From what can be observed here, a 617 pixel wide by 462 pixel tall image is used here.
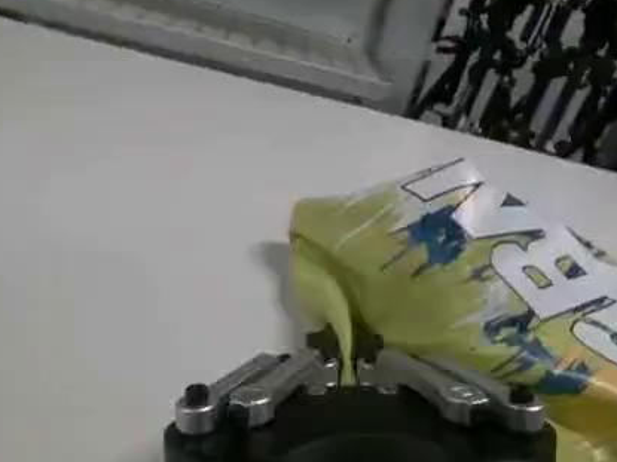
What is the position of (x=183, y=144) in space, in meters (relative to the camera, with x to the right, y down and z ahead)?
(-0.097, -0.067, 0.380)

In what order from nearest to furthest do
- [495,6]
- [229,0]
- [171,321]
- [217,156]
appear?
[171,321]
[217,156]
[495,6]
[229,0]

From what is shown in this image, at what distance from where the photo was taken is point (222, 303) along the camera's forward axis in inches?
9.38

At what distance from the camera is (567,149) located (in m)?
1.419

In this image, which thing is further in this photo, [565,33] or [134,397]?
[565,33]

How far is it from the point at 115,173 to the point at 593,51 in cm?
128.4

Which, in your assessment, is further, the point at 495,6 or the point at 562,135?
the point at 562,135

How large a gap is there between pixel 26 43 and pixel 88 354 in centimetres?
42.0

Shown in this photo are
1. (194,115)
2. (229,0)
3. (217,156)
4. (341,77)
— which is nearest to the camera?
(217,156)

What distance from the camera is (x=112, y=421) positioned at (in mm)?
171

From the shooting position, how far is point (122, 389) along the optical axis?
182mm

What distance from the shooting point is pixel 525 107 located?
4.047 ft

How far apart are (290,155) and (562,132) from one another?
1266mm

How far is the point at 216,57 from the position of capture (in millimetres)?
973

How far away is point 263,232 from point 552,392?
17.5cm

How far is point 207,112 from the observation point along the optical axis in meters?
0.456

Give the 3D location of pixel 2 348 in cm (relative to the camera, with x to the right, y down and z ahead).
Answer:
(-11.5, 4.4, 18.5)

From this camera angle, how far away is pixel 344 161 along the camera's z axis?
1.442 feet

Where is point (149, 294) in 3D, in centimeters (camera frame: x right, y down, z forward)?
(-7.4, 3.0, 23.0)

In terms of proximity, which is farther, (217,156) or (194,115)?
(194,115)

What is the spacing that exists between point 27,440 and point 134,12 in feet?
3.360

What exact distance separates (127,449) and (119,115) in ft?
0.991

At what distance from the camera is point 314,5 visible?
1276mm
